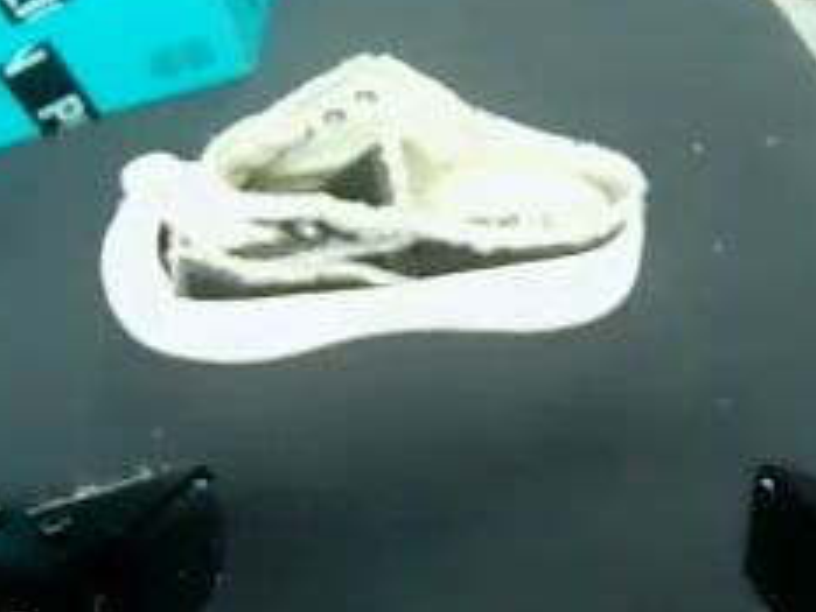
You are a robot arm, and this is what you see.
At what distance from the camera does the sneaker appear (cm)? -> 29.2
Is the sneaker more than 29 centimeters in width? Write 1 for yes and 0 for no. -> 0
